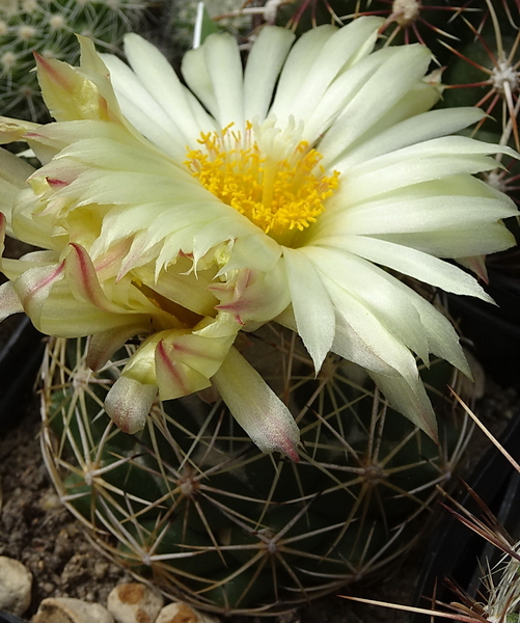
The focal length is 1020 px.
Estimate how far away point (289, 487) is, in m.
0.151
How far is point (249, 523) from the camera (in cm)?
15.4
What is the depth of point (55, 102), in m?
0.135
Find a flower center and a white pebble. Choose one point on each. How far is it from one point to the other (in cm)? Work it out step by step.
Flower center: at (264, 178), depth ≈ 15.5 cm
White pebble: at (71, 612), depth ≈ 16.7 cm
Offset in the image plane ≈ 7.6 cm
Depth offset = 16.7 - 15.5 = 1.2 cm
Total distance = √(offset in the image plane² + depth offset²) = √(7.6² + 1.2²) = 7.7 cm
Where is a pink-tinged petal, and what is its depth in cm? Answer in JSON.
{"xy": [256, 406], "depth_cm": 12.8}
